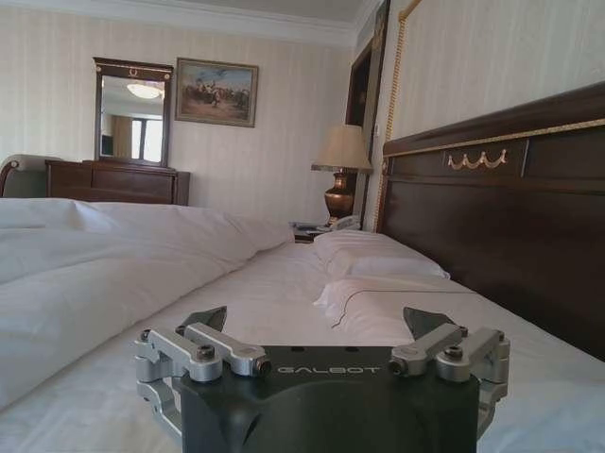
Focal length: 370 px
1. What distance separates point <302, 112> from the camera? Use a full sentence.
Point <302, 112> appears at a camera distance of 3.76 meters.
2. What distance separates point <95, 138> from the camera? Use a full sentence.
Point <95, 138> appears at a camera distance of 3.61 meters.
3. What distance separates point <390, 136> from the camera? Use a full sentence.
Point <390, 136> appears at a camera distance of 2.27 meters.
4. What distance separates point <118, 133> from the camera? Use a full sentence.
Point <118, 133> appears at a camera distance of 3.63 meters.
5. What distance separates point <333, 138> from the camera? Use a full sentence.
Point <333, 138> appears at a camera distance of 2.53 meters.
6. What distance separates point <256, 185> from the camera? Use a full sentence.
Point <256, 185> appears at a camera distance of 3.84 meters.
